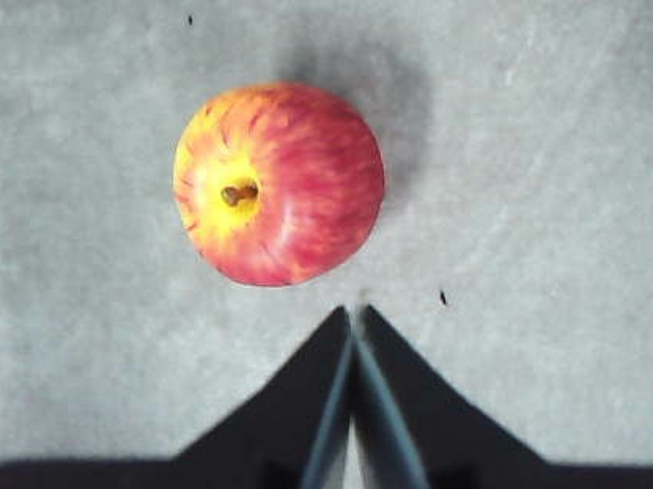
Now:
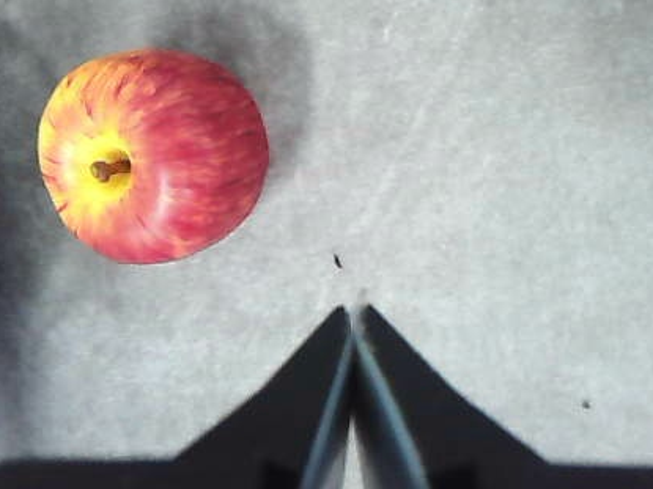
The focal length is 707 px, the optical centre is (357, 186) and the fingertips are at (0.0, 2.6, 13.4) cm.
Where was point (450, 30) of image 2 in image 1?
[576, 77]
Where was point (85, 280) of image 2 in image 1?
[199, 294]
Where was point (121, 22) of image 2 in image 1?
[252, 53]
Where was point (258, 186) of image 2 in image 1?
[373, 219]
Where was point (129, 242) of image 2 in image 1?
[251, 265]
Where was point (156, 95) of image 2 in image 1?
[288, 128]
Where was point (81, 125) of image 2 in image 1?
[216, 151]
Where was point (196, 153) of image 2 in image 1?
[321, 185]
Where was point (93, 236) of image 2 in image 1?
[217, 256]
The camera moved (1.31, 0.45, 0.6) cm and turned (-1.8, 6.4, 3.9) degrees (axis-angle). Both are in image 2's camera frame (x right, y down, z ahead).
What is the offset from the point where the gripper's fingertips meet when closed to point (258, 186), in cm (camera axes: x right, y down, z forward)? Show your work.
Match in image 1: (373, 219)
Lens distortion: small
Corrected for the turn = (373, 219) rotated by (1.8, -6.4, -3.9) degrees = (295, 198)
Shift in x = 295 − 258 = 37 px
Pixels from centre = 295 − 357 = -62 px
Depth = (focal length × move right − pixels from centre × move ahead) ÷ shift = (707 × 1.31 − (-62) × 0.6) ÷ 37 = (926.17 − (-37.2)) ÷ 37 = 963.37 ÷ 37 = 26.0 cm
Right of the camera = (x − centre x) × depth ÷ focal length = (258 − 357) × 26.0 ÷ 707 = -3.6 cm
Down from the camera = (y − centre y) × depth ÷ focal length = (186 − 186) × 26.0 ÷ 707 = 0.0 cm
From the fingertips = (right, down, depth) − fingertips = (-3.6, 0.0, 26.0) − (0.0, 2.6, 13.4) = (-3.6, -2.6, 12.6) cm
Would the fingertips close on that exact spot? no
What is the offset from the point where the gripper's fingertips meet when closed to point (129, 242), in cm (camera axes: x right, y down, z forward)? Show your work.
Match in image 1: (251, 265)
Lens distortion: small
Corrected for the turn = (251, 265) rotated by (1.8, -6.4, -3.9) degrees = (174, 254)
Shift in x = 174 − 129 = 45 px
Pixels from centre = 174 − 357 = -183 px
Depth = (focal length × move right − pixels from centre × move ahead) ÷ shift = (707 × 1.31 − (-183) × 0.6) ÷ 45 = (926.17 − (-109.8)) ÷ 45 = 1035.97 ÷ 45 = 23.0 cm
Right of the camera = (x − centre x) × depth ÷ focal length = (129 − 357) × 23.0 ÷ 707 = -7.4 cm
Down from the camera = (y − centre y) × depth ÷ focal length = (242 − 186) × 23.0 ÷ 707 = 1.8 cm
From the fingertips = (right, down, depth) − fingertips = (-7.4, 1.8, 23.0) − (0.0, 2.6, 13.4) = (-7.4, -0.8, 9.6) cm
Would the fingertips close on that exact spot? no
